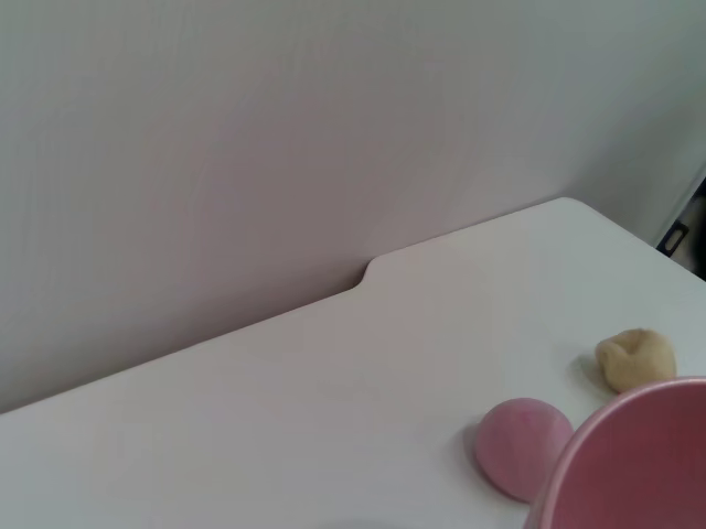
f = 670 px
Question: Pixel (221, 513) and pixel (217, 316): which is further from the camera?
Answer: The more distant is pixel (217, 316).

